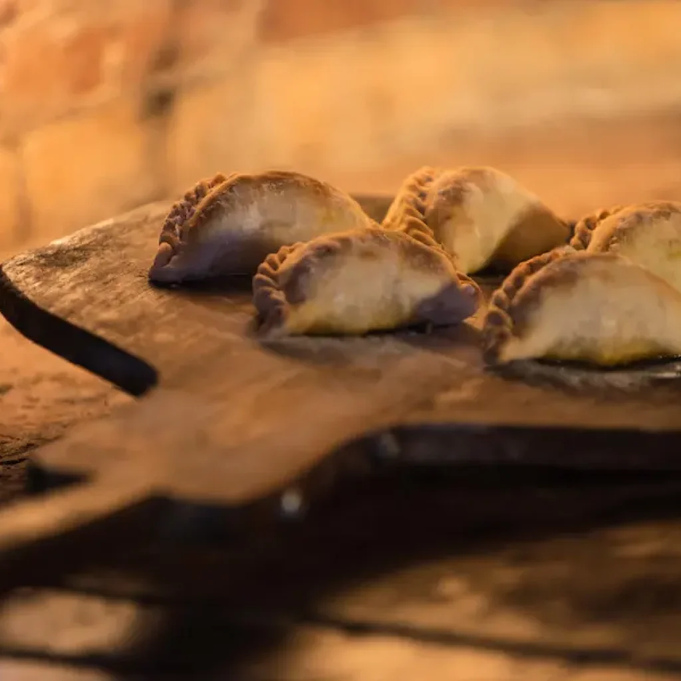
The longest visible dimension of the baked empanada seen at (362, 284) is 0.11 metres.
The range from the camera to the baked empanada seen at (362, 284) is 0.78 metres.
